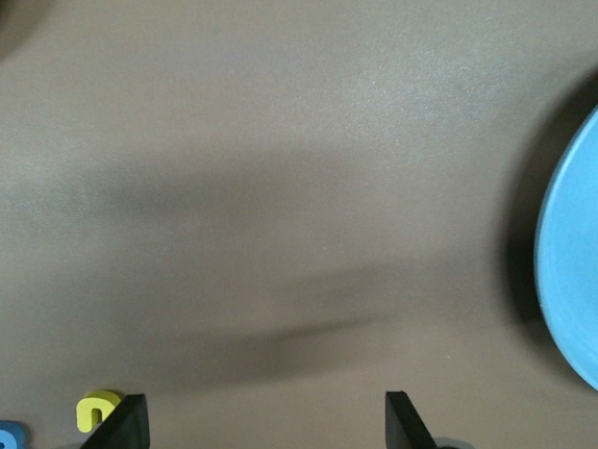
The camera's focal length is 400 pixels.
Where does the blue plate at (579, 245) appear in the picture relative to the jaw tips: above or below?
Above.
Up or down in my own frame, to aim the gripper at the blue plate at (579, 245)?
Up.
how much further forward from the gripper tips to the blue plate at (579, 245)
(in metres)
0.044m.
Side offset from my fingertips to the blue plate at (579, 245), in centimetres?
Right by 15.6cm.
